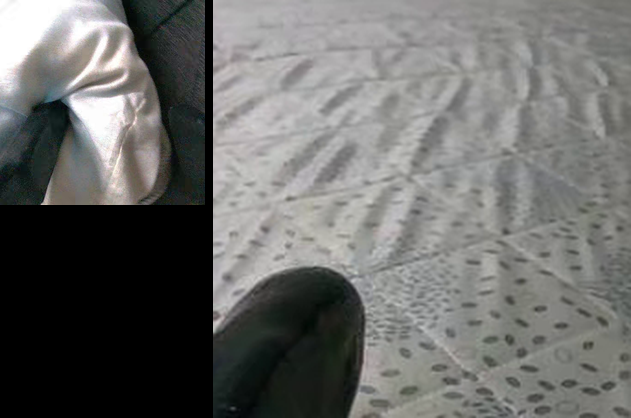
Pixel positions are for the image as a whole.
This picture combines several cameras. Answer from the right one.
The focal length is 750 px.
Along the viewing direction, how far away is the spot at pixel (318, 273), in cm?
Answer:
10 cm
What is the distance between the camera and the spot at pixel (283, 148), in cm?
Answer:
57 cm
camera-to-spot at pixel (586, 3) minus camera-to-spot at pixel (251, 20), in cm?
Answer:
24 cm
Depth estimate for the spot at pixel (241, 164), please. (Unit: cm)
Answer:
54 cm
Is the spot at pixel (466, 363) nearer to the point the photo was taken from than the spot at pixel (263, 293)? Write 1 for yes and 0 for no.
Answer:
0
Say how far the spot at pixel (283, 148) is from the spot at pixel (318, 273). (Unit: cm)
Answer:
48 cm
